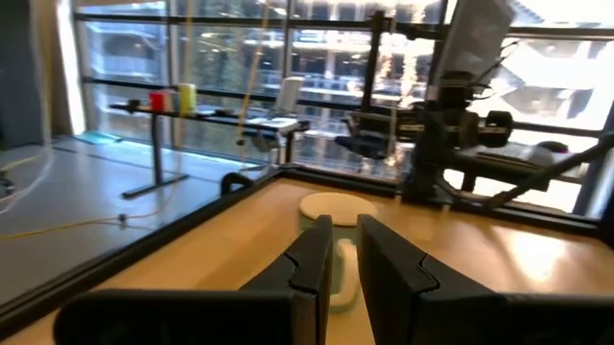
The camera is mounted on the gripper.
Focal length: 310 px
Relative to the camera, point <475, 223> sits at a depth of 2.1 feet.
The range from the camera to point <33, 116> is 11.6 feet.
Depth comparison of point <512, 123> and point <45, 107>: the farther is point <45, 107>.
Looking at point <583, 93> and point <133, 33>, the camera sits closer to point <583, 93>.
